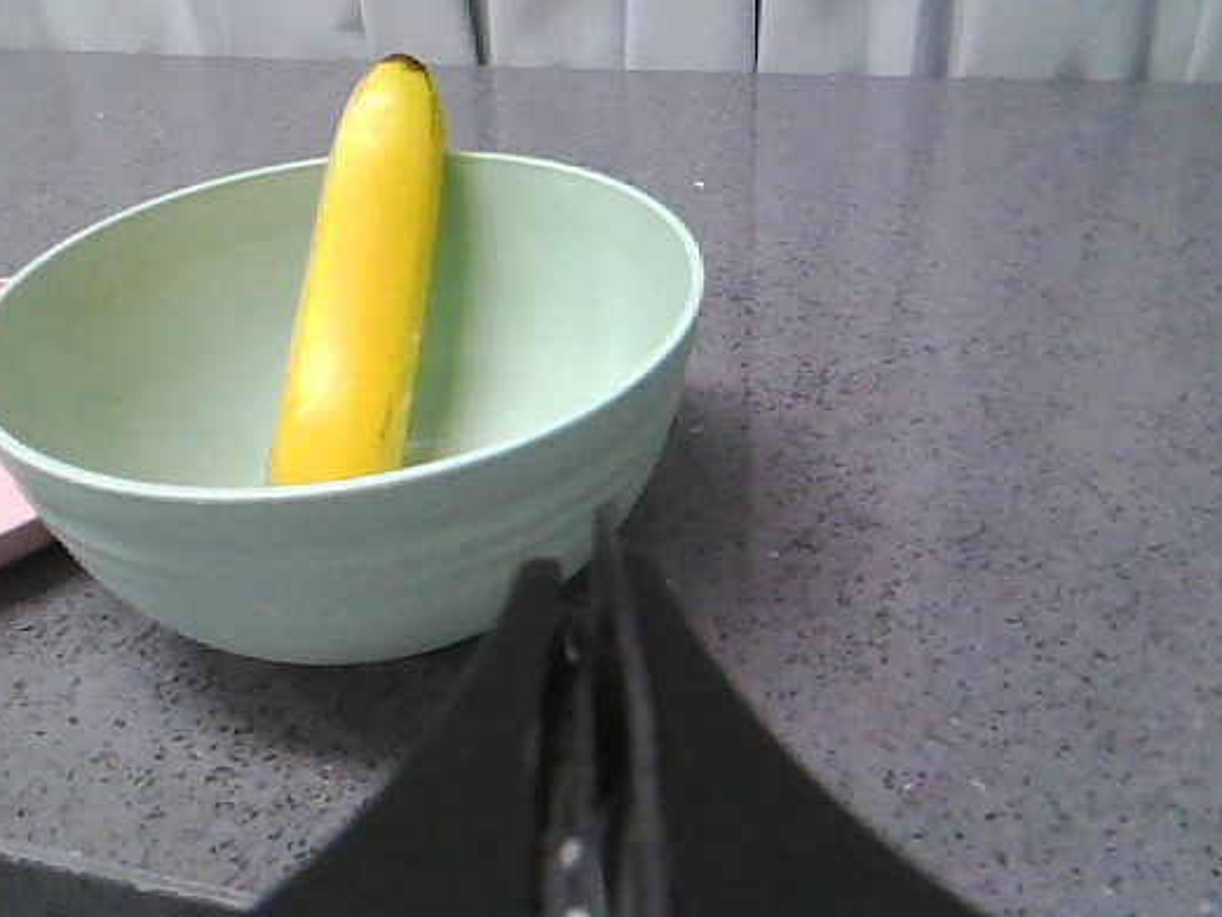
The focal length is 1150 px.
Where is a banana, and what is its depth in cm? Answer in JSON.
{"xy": [355, 341], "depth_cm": 34.6}
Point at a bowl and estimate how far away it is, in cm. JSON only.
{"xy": [127, 359], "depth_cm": 36.6}
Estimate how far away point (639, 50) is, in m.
0.80
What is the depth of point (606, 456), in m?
0.28
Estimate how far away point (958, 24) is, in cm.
74.6
